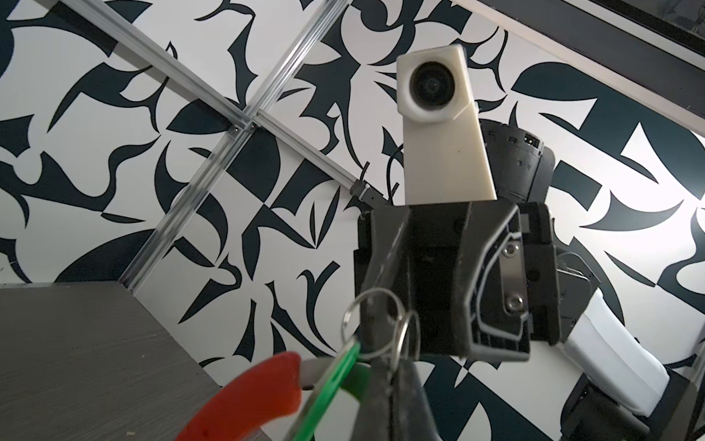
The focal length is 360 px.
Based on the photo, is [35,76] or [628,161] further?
[628,161]

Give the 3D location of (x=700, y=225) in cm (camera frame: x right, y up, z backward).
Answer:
(67.1, -1.0, -63.2)

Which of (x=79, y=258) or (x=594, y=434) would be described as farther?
(x=79, y=258)

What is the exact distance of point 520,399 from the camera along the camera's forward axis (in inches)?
27.06

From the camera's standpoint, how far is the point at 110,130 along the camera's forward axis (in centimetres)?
64.8

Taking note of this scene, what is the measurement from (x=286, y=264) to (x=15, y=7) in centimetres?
55.9

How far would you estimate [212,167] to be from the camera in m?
0.875

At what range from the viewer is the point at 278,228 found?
0.838 m

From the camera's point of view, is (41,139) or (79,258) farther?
(79,258)

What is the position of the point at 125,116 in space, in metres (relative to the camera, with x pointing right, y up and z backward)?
(-0.388, 0.174, -0.653)

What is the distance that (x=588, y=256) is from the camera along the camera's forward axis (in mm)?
676

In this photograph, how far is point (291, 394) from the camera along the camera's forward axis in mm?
106

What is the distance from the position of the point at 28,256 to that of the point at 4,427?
0.306 m

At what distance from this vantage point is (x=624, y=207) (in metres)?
0.669

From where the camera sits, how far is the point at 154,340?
0.746m

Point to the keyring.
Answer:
(353, 349)

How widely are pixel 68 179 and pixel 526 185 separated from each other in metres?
0.715

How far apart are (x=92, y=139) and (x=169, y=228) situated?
0.281 meters
